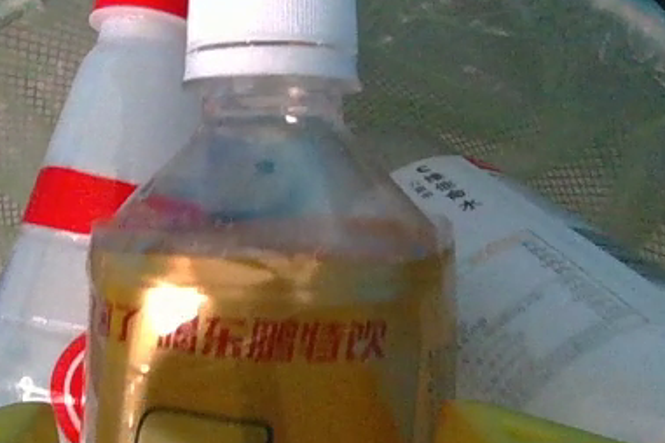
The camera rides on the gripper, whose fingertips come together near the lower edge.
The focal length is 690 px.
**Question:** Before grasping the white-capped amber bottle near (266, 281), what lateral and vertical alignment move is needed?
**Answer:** 0.3 cm right / 1.8 cm up

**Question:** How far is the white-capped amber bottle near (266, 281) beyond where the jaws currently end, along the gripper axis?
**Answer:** approximately 1.1 cm

